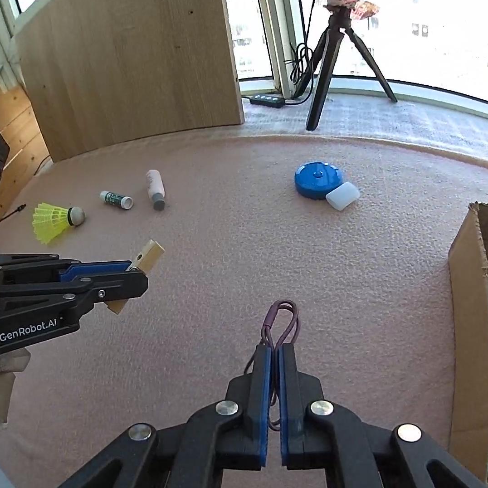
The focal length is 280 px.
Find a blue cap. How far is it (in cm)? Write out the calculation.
Location: (316, 179)
Edges: (294, 180), (343, 180)
Apparent span = 343 - 294 = 49 px
Real span ≈ 5.0 cm
Depth = focal length * real span / apparent span = 280 * 5.0 / 49 = 28.6 cm
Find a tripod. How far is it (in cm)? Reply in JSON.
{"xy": [329, 44], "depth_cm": 27.4}
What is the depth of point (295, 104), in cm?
39.9
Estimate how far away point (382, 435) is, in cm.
6.7
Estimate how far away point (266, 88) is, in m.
0.44
